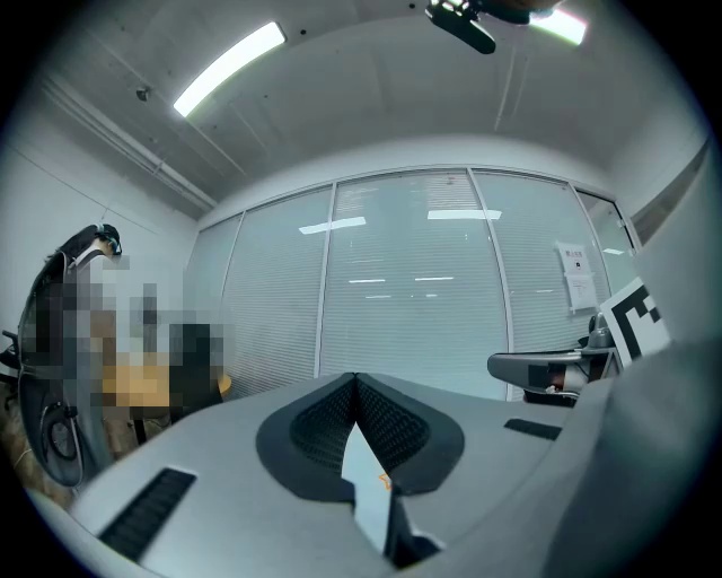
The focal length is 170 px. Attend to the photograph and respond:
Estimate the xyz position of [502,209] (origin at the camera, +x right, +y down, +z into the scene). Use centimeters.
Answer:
(101.1, -57.0, 93.7)

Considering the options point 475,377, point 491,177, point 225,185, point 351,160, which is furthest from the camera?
point 225,185

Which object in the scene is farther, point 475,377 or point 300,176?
point 300,176

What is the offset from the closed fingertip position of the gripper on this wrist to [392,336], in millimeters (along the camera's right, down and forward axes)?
(170, 213, 815)

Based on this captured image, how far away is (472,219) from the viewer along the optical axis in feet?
3.204

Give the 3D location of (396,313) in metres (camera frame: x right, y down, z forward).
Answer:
(0.207, 0.136, 0.954)

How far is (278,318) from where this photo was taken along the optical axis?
1.136 metres

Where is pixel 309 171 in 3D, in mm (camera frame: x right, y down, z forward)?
(-512, -1202, 1487)

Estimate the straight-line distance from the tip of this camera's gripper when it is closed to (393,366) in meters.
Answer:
0.872

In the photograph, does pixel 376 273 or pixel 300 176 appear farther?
pixel 300 176

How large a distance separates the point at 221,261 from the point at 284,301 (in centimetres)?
107.5

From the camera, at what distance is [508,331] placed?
0.760 metres

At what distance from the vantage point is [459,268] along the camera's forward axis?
3.037ft

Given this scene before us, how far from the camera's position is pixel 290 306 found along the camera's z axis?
113.5 cm

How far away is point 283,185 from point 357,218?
1016 millimetres

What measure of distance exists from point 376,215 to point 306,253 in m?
0.583

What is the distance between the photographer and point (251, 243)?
4.713 feet

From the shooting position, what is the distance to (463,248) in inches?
37.30

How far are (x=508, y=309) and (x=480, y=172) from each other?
1.108 m

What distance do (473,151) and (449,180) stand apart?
0.494 meters

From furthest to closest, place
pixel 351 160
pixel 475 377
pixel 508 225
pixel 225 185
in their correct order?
pixel 225 185, pixel 351 160, pixel 508 225, pixel 475 377

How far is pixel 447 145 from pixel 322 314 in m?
1.820

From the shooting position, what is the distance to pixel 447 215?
3.377ft

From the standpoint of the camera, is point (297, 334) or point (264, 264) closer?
point (297, 334)

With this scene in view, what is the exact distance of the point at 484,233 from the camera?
935 mm

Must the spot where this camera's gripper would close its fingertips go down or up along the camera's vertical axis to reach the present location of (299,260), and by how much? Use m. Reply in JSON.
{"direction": "up", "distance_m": 0.272}

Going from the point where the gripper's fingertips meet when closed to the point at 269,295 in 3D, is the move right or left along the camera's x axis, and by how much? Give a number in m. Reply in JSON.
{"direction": "left", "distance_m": 0.705}
